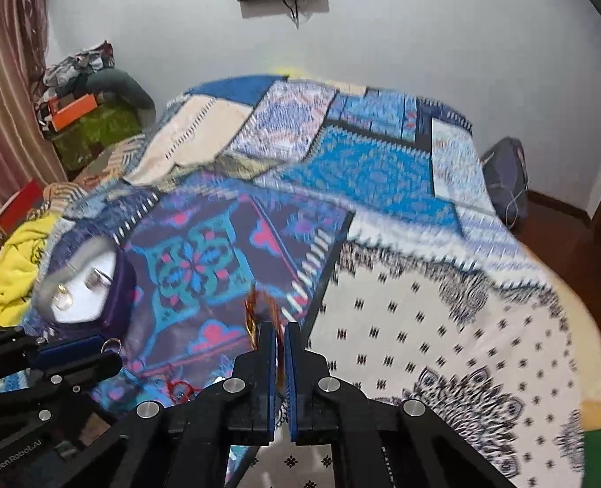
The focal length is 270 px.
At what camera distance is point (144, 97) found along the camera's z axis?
4.187 ft

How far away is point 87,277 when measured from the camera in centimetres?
18.1

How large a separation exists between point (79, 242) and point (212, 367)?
0.221 meters

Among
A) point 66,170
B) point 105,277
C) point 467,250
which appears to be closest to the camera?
point 105,277

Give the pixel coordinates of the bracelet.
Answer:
(259, 314)

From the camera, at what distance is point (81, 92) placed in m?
0.954

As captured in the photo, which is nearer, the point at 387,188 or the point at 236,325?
the point at 236,325

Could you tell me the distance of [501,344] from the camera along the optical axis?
0.457 ft

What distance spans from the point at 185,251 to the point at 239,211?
0.199 ft

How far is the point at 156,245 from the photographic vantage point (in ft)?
0.744

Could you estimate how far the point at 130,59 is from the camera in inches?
44.75

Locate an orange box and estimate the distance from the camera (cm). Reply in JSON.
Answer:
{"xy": [75, 104], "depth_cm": 93.3}

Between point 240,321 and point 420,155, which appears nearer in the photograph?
point 240,321

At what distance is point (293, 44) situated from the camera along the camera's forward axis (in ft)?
3.448

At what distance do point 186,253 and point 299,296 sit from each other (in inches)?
4.09

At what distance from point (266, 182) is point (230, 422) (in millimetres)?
285

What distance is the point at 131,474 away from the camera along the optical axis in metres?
0.033

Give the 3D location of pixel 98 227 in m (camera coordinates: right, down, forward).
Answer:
(-0.227, -0.023, 0.247)

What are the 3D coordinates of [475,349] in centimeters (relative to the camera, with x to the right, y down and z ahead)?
(12.3, 6.9, 15.0)
